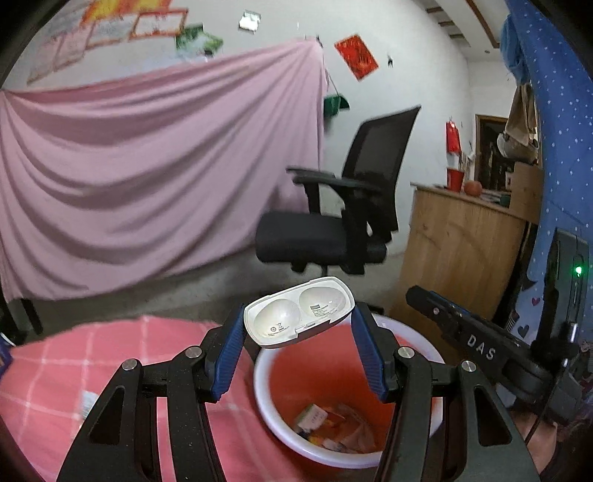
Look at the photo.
How long would a straight line from the pink sheet at pixel (148, 167) to the wooden counter at pixel (456, 252) be (cm)? A rough figure will do.
Approximately 117 centimeters
Quick check: the white plastic blister tray at pixel (297, 313) wider than 5 centimeters? (Y/N)
N
Tell me how far into the scene the wooden counter at pixel (456, 252) sits, measured from the camera. Use cm. A rough figure will do.
Approximately 58 centimeters
